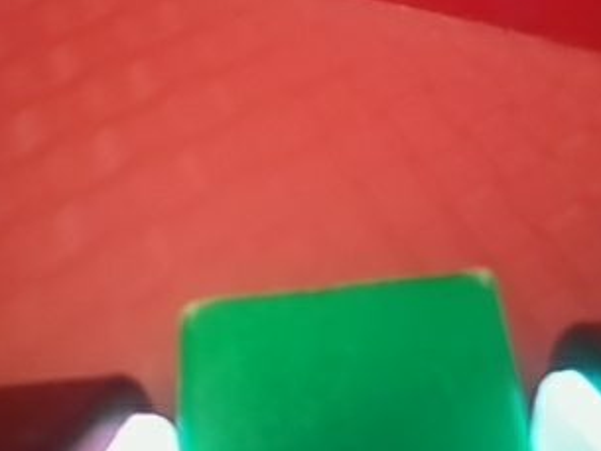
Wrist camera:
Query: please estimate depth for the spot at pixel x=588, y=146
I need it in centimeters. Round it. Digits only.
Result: 9
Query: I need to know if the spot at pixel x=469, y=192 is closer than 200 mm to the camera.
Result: Yes
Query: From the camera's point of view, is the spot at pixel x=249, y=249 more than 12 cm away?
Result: No
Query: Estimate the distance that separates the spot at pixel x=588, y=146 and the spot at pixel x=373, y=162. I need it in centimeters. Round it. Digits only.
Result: 3
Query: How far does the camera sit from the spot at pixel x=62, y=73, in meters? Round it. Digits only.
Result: 0.09
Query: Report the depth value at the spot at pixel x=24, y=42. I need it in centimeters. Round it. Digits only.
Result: 10
